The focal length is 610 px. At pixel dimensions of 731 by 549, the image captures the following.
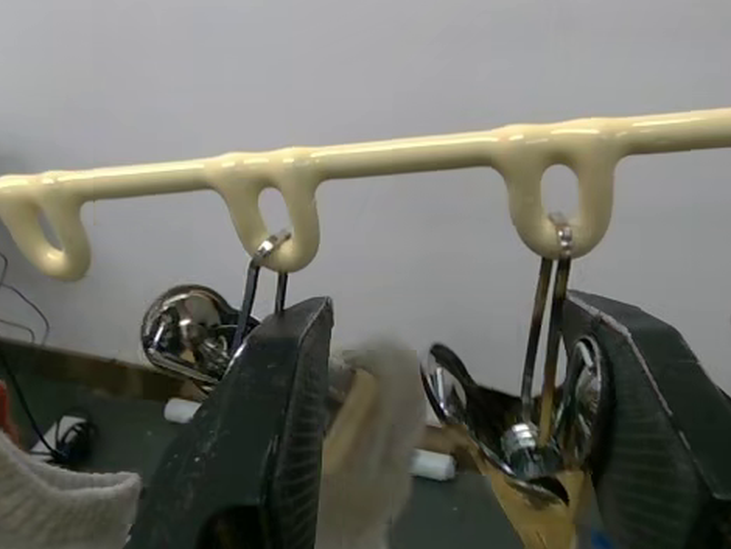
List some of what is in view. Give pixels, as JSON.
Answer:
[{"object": "clip hanger", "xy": [515, 154]}]

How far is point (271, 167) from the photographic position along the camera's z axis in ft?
0.368

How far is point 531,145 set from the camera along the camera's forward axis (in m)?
0.095

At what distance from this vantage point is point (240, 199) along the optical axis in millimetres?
117

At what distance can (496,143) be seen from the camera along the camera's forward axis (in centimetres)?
9.7

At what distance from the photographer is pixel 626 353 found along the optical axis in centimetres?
7.6

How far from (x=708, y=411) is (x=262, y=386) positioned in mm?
50

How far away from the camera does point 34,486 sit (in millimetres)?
165

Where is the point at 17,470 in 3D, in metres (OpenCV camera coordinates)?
(-0.090, 0.051, 0.163)

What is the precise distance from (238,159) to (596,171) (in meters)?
0.064

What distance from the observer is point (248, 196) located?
11.6 cm

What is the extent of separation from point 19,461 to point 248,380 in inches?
4.80

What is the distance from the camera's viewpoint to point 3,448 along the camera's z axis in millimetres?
160

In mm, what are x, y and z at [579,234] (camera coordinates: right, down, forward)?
(39, -7, 109)

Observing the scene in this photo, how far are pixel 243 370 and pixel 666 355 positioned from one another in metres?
0.052
